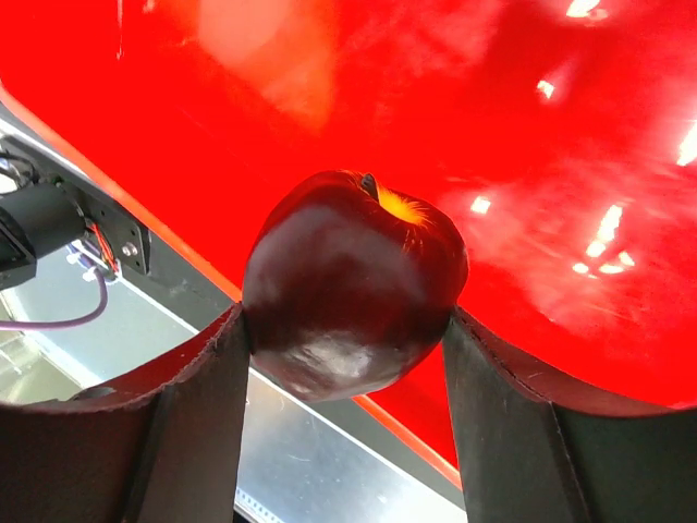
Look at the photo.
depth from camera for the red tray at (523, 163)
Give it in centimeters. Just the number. 20.4
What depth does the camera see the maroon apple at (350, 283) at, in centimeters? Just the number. 11.9
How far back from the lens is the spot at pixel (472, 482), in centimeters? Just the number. 11.8
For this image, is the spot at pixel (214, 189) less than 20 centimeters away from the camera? No.
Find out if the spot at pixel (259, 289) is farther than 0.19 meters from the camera No.
